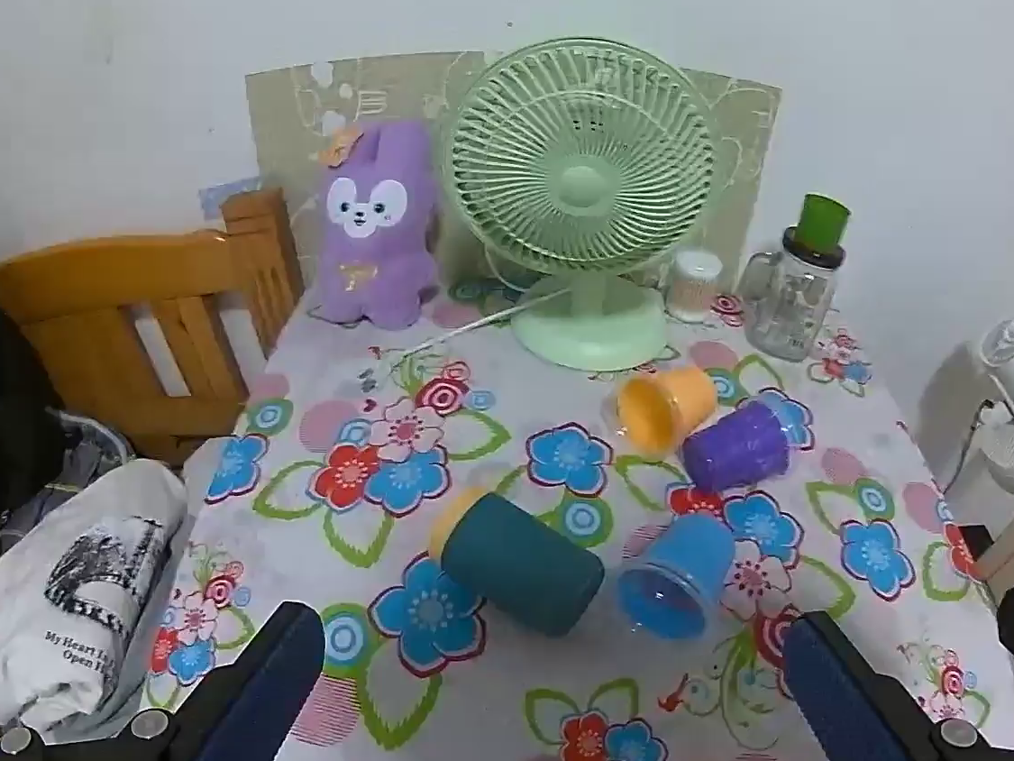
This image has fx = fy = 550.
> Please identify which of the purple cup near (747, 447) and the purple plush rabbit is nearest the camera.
The purple cup.
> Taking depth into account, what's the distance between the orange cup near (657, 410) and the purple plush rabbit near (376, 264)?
33 centimetres.
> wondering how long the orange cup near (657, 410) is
10 centimetres.
